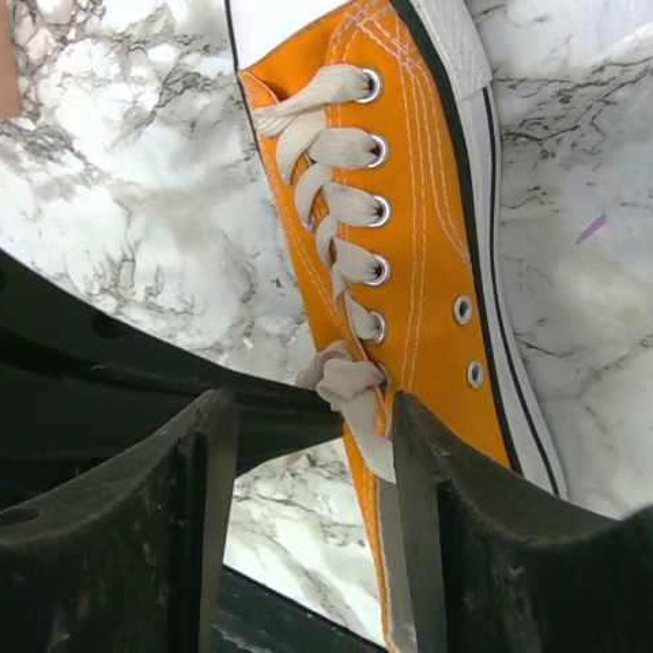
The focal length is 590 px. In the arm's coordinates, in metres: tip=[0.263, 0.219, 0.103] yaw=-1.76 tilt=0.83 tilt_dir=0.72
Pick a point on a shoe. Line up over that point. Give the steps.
Shoe: pixel (365, 71)
Going straight down, the gripper lands at: (390, 360)
Offset right in the picture ≈ -0.019 m
Offset up in the picture ≈ 0.078 m
Picture right, in the arm's axes = (cos(yaw), sin(yaw)) = (cos(-1.76), sin(-1.76)) = (-0.188, -0.982)
Picture up, in the arm's axes = (-sin(yaw), cos(yaw)) = (0.982, -0.188)
Move = offset right × picture right + offset up × picture up = -0.019 × (-0.188, -0.982) + 0.078 × (0.982, -0.188) = (0.080, 0.004) m
New position = tip + move = (0.263, 0.219) + (0.080, 0.004) = (0.343, 0.223) m
Distance to move = √(0.080² + 0.004²) = 0.080 m
Lined up before the move (within 0.02 m)? 0.080 ≥ 0.02, so no
